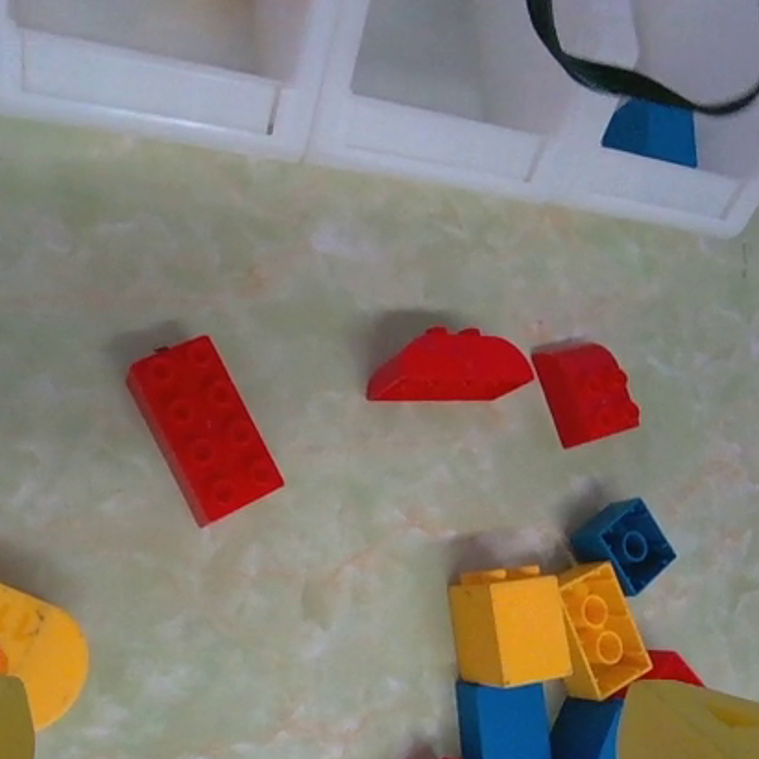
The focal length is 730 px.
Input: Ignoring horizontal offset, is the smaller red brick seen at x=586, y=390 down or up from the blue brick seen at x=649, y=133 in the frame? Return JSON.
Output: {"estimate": "down"}
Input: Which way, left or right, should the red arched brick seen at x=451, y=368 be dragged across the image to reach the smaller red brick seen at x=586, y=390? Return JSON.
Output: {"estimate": "right"}
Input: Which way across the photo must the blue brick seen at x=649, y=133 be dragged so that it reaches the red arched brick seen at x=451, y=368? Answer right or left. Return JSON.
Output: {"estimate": "left"}
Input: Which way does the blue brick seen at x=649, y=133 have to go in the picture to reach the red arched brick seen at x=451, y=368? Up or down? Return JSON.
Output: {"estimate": "down"}
